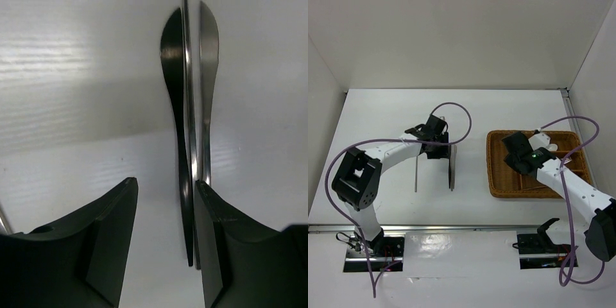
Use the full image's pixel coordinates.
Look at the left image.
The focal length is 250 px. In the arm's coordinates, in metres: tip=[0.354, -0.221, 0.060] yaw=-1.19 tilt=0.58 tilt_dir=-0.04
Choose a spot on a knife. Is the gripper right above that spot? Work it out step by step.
Knife: pixel (205, 77)
Where the gripper would land: (150, 157)
Error right in the image ≈ 0.040 m
Error up in the image ≈ 0.057 m
Image right, in the arm's axes = (cos(yaw), sin(yaw)) = (cos(-1.19), sin(-1.19)) = (0.372, -0.928)
Image up, in the arm's axes = (-sin(yaw), cos(yaw)) = (0.928, 0.372)
Move = error right × image right + error up × image up = 0.040 × (0.372, -0.928) + 0.057 × (0.928, 0.372) = (0.068, -0.016) m
Goal = tip + move = (0.354, -0.221) + (0.068, -0.016) = (0.422, -0.237) m
Length of the move = √(0.068² + (-0.016)²) = 0.070 m
Lined up (within 0.02 m)? 0.070 ≥ 0.02, so no
